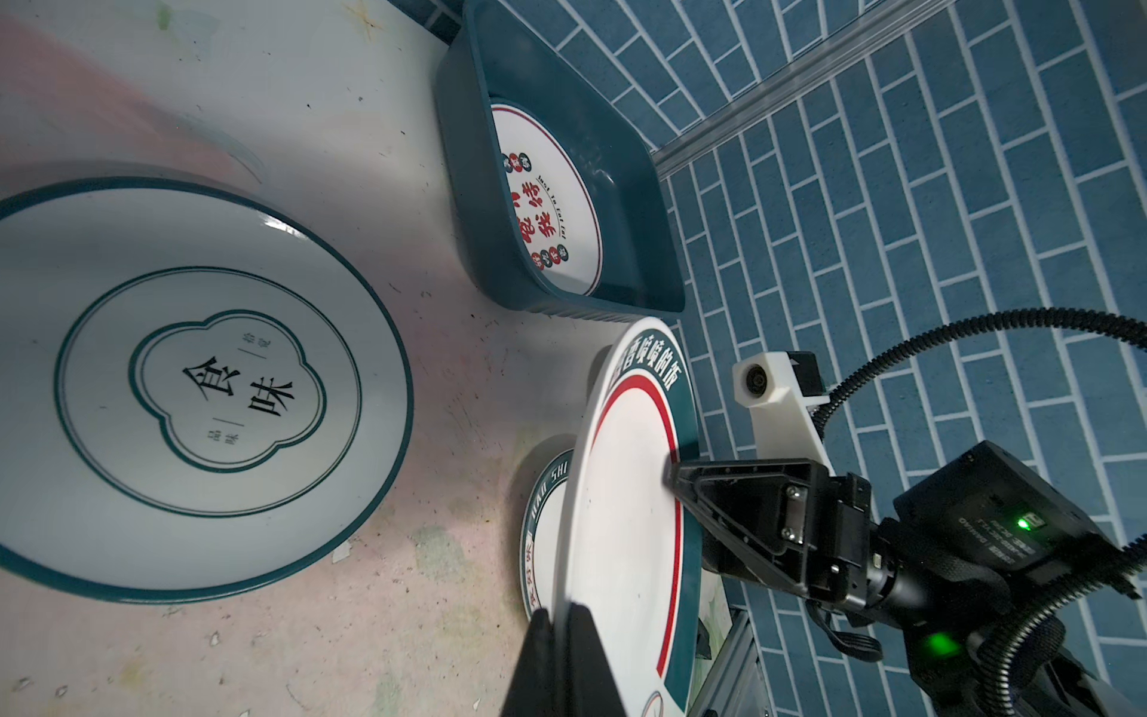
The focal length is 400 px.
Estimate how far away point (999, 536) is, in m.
0.193
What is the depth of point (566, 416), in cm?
41.2
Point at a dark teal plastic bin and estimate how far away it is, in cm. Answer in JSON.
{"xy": [499, 66], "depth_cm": 38.0}
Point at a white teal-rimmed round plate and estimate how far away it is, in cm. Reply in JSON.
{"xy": [209, 407], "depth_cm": 19.2}
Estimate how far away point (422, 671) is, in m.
0.248
